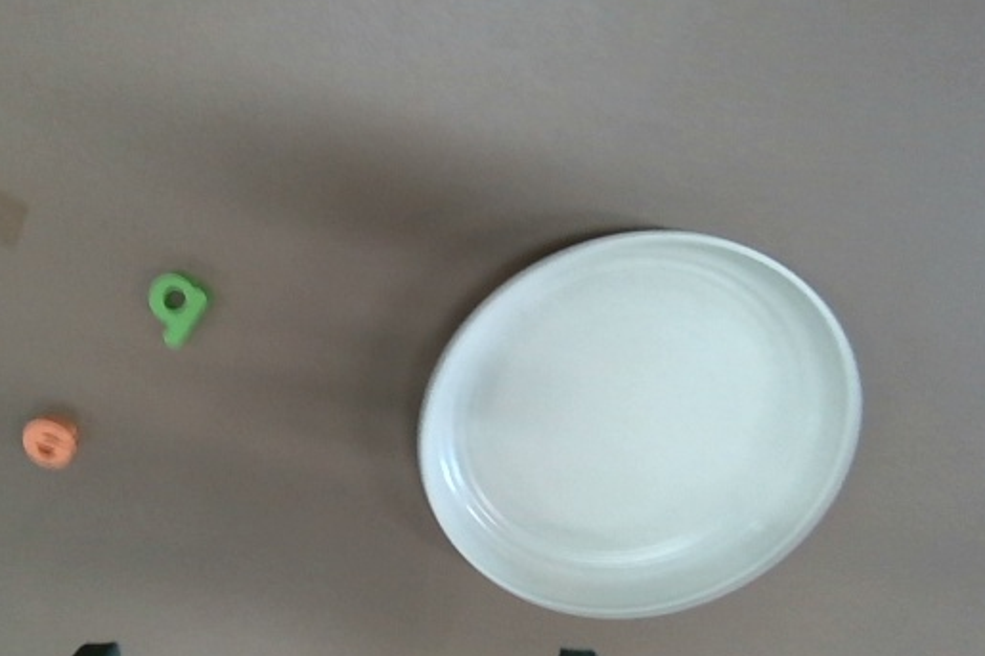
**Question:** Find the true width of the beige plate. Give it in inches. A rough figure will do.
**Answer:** approximately 8 in

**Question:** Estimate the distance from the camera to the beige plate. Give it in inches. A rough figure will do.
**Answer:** approximately 14 in

